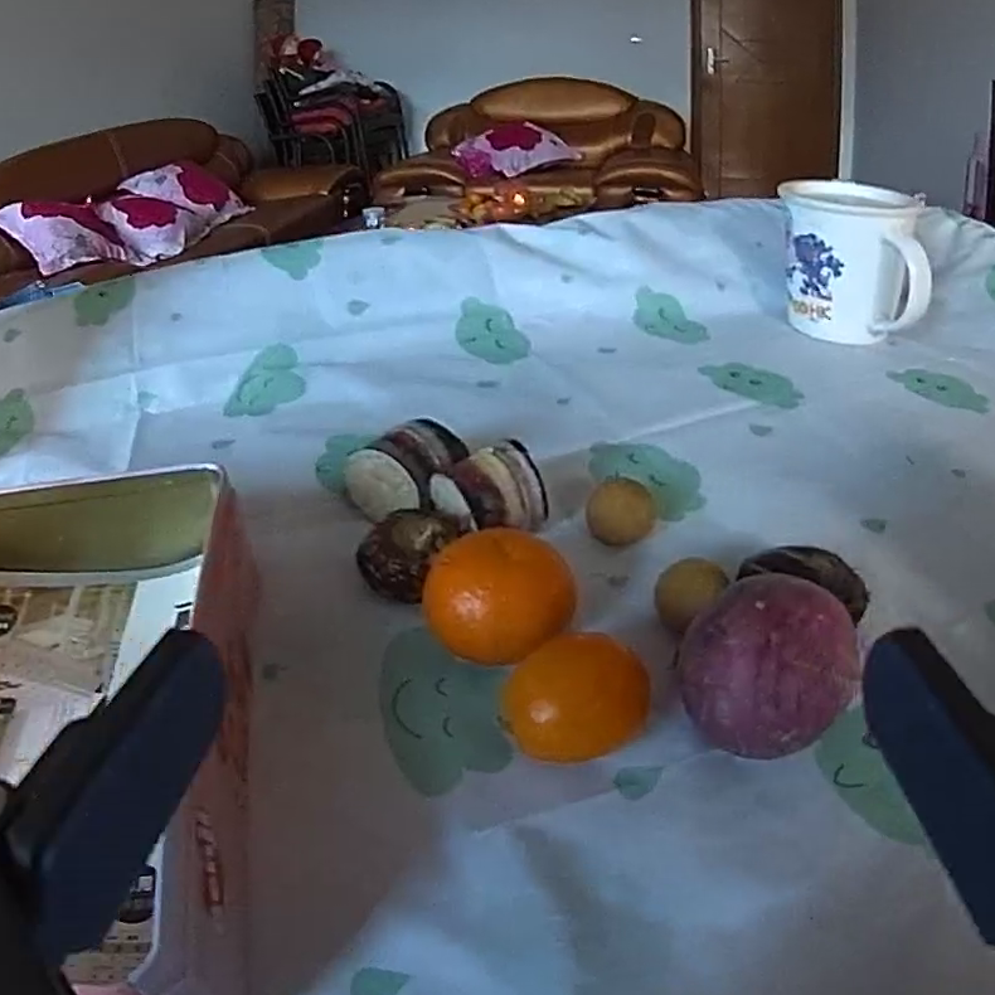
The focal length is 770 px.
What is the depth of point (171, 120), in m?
3.174
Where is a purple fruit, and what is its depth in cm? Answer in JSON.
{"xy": [768, 665], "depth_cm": 17.9}
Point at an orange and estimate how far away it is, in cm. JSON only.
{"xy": [496, 591], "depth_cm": 22.5}
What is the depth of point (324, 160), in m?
3.925
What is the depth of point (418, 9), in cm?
401.8
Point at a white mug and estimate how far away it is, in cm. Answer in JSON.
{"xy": [853, 250], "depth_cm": 45.2}
